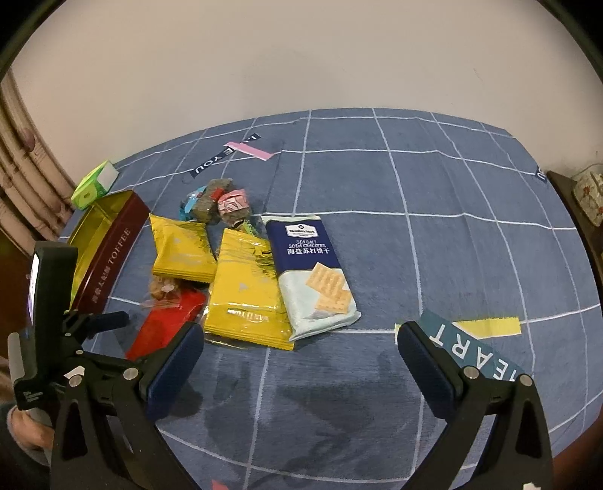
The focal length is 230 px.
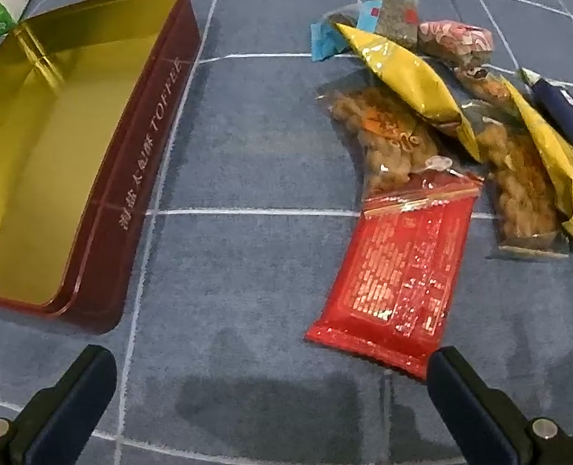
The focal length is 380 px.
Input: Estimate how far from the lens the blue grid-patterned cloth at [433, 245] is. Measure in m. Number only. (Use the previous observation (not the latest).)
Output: 0.205
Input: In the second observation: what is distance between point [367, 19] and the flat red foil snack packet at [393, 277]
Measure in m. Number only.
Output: 0.173
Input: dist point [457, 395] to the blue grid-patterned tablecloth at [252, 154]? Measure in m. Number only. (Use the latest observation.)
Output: 0.168
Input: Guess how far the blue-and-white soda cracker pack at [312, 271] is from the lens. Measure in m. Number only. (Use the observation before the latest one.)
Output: 0.187
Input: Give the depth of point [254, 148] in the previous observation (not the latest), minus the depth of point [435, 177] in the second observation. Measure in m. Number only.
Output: 0.185
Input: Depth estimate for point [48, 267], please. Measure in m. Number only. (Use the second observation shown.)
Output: 0.192
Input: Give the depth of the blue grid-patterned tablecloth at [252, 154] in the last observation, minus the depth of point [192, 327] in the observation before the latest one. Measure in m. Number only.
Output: 0.119
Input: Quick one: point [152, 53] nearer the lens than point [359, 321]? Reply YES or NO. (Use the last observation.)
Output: NO
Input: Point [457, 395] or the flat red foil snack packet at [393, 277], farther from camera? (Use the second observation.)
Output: flat red foil snack packet at [393, 277]
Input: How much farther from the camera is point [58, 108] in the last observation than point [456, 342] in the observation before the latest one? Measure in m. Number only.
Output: 0.094
